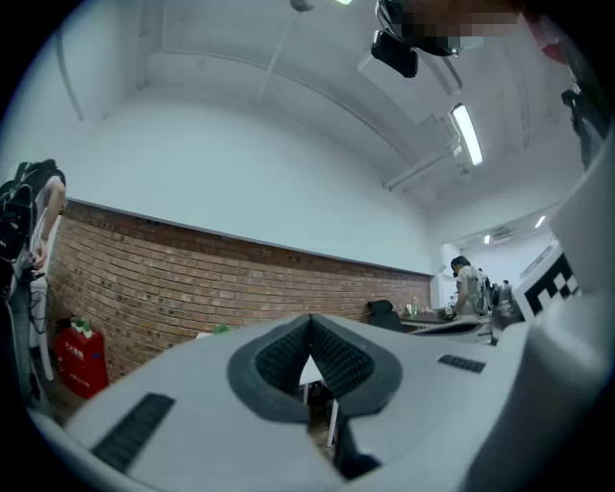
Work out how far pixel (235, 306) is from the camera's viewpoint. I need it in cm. 89.9
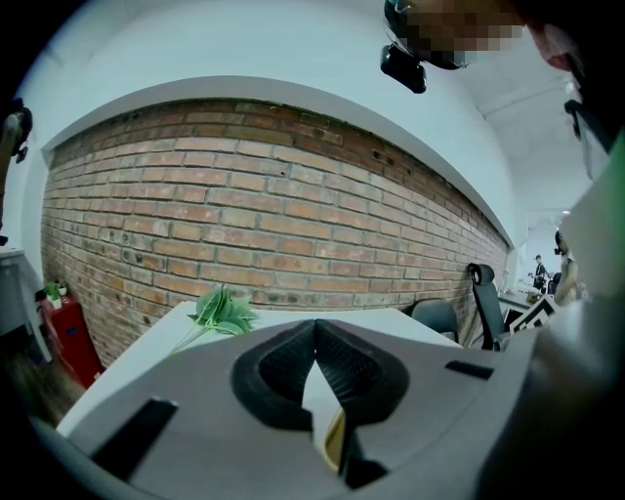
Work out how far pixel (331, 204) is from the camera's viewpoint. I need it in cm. 47.0
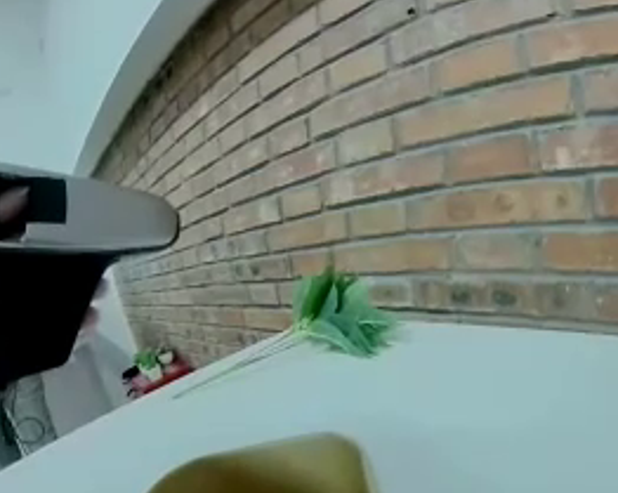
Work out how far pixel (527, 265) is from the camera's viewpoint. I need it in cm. 37.8
